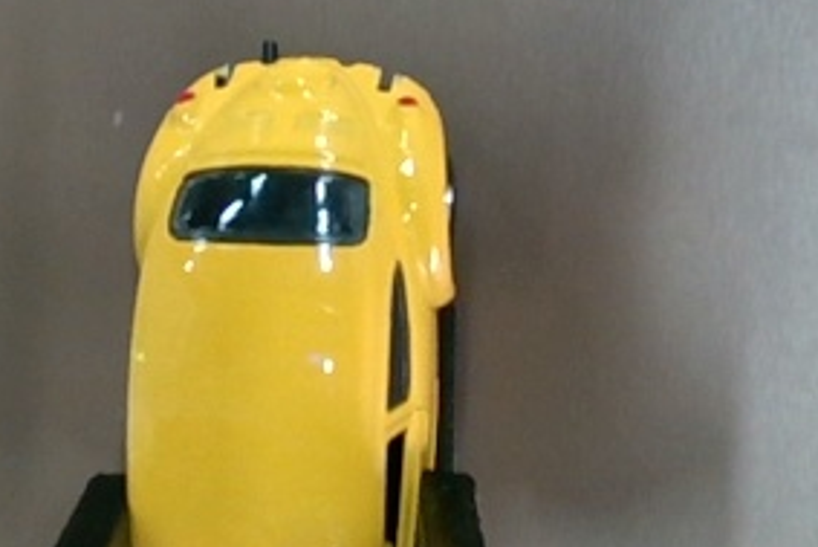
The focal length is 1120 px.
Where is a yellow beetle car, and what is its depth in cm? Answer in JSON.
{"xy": [290, 374], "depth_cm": 14.1}
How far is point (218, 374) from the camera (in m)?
0.142
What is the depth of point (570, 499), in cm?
16.5
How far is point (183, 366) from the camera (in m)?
0.143
